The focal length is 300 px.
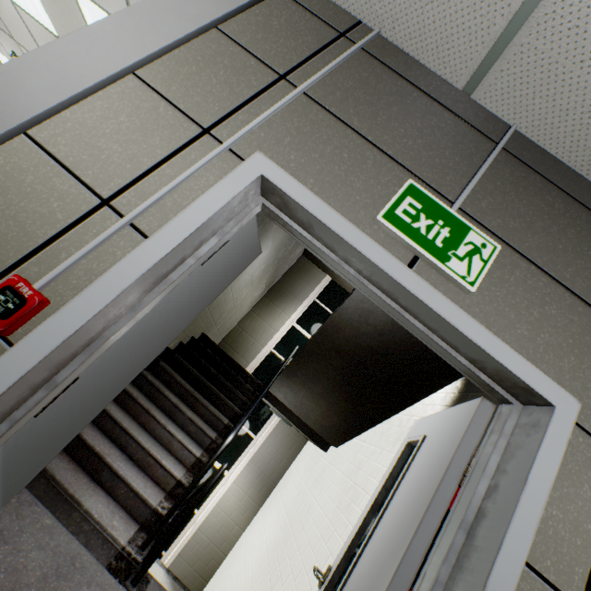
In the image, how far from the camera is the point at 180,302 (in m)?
1.36

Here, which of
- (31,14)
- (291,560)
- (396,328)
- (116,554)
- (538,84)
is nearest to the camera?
(538,84)

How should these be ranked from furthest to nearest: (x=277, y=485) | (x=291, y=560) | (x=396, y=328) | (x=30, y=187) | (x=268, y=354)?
(x=268, y=354)
(x=277, y=485)
(x=291, y=560)
(x=396, y=328)
(x=30, y=187)

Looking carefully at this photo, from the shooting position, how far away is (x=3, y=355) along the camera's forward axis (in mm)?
841

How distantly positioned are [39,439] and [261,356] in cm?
615

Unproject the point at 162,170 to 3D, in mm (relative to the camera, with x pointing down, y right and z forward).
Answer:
(-484, -516, 1143)

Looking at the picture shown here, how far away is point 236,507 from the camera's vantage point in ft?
19.7

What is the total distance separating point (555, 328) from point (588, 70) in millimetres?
1091

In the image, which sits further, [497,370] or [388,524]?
[388,524]

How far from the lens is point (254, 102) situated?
1326 mm

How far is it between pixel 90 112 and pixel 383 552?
216cm

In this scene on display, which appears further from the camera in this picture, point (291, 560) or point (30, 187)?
point (291, 560)

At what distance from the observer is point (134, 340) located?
1.25 metres

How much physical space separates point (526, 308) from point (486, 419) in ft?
1.62

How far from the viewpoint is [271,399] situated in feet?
17.3

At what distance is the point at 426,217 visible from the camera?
123cm

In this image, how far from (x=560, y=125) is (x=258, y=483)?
707 cm

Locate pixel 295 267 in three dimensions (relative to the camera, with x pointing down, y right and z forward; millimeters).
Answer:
(-758, 12, 7949)

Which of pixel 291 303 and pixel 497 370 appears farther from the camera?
pixel 291 303

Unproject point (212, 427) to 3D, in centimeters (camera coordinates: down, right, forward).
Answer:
(167, -105, 374)

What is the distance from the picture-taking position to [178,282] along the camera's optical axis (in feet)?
3.79

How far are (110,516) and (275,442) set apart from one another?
470 cm

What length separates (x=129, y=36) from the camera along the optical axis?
4.26 feet
